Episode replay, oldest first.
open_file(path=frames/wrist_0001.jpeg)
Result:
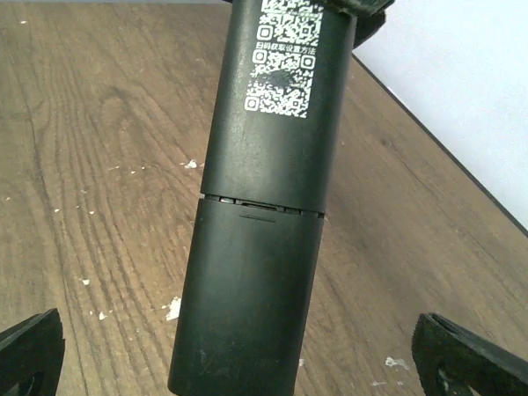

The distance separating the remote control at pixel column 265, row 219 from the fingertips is 3 cm.
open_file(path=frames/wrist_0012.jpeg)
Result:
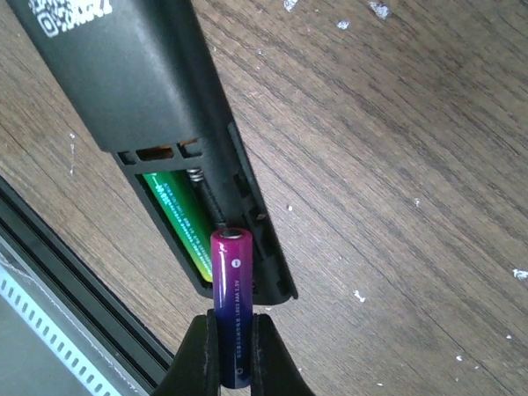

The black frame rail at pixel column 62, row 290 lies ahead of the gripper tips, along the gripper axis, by 18 cm.
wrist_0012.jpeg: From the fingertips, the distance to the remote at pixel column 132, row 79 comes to 7 cm.
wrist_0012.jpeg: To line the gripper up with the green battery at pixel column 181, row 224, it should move 2 cm left and 3 cm up.
